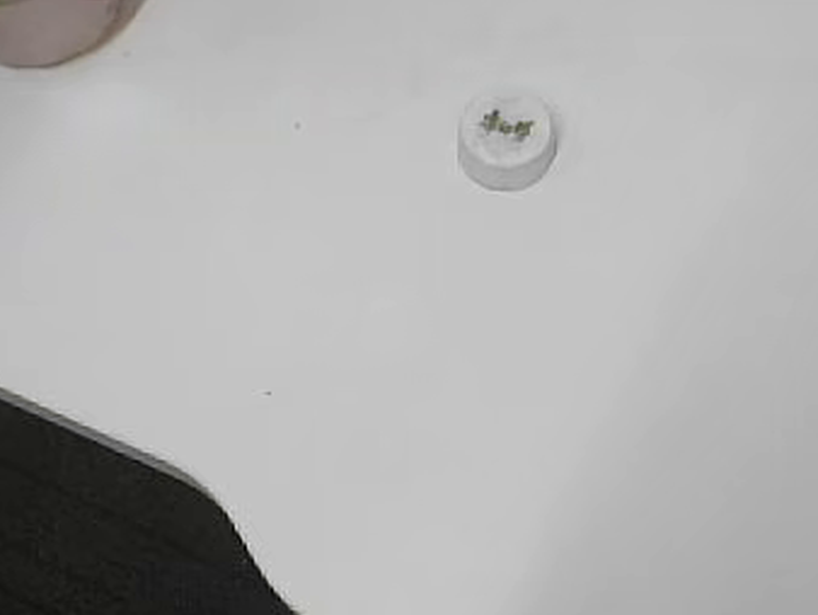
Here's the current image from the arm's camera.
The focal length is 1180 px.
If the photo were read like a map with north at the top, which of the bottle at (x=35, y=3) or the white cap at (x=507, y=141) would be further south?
the white cap

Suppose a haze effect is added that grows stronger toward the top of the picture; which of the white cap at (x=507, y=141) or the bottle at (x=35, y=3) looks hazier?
the bottle

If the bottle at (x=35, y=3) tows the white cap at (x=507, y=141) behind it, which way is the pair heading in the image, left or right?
left

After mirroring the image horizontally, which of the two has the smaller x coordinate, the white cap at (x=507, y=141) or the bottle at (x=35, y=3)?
the white cap

